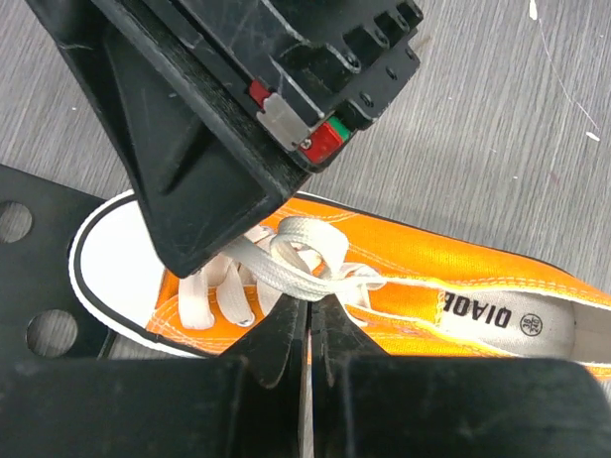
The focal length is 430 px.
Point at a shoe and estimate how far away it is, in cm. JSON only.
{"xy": [302, 258], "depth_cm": 13.0}
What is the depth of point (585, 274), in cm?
23.8
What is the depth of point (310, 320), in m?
0.115
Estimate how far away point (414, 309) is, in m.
0.172
